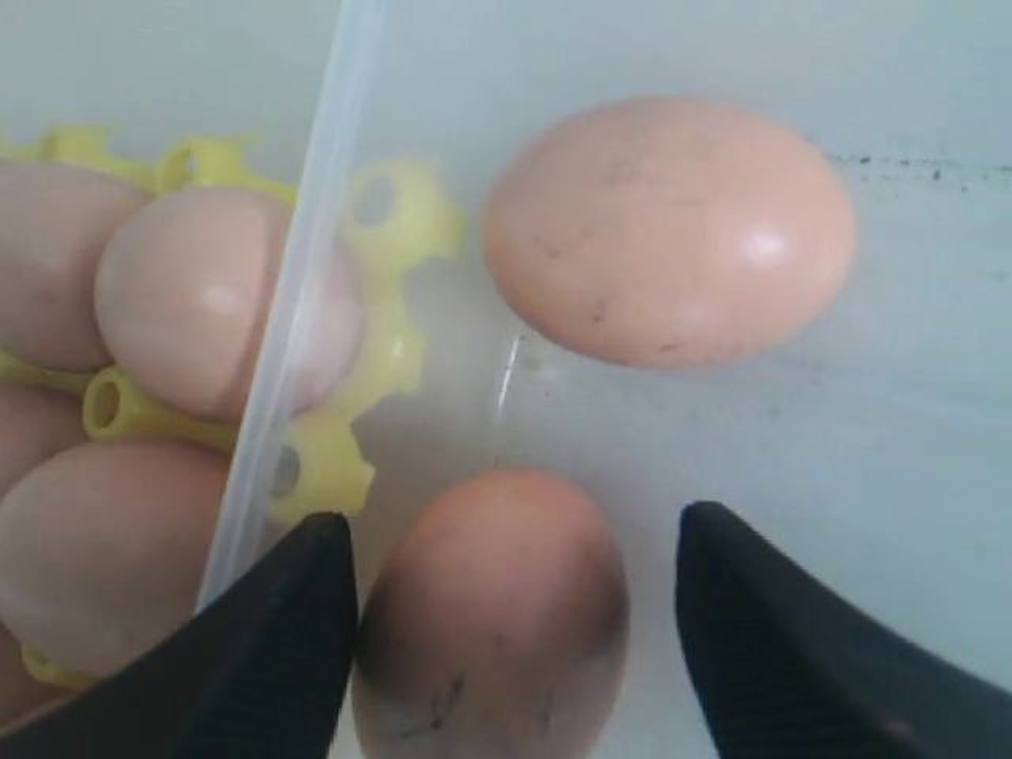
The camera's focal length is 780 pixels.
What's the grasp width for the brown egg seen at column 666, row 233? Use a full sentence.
The real width of the brown egg seen at column 666, row 233 is roughly 5.4 cm.
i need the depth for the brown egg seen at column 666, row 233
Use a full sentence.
The depth of the brown egg seen at column 666, row 233 is 10.5 cm.
